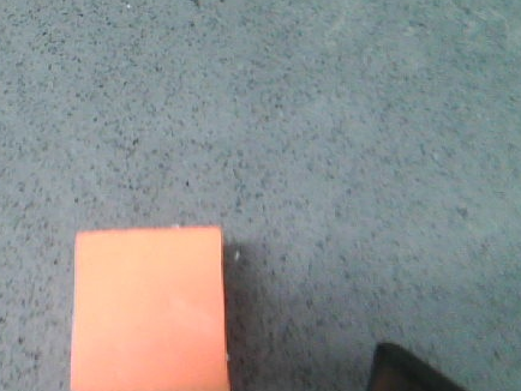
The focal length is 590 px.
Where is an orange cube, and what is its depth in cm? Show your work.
Pixel: (148, 329)
Edge pixels: (73, 321), (223, 318)
Size in the image = √((223 - 73)² + (321 - 318)²) = 150 px
Physical size ≈ 5.7 cm
Distance = focal length · physical size / size in the image = 590 · 5.7 / 150 = 22.4 cm
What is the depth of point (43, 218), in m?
0.312
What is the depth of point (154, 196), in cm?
31.6
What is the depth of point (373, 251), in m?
0.298
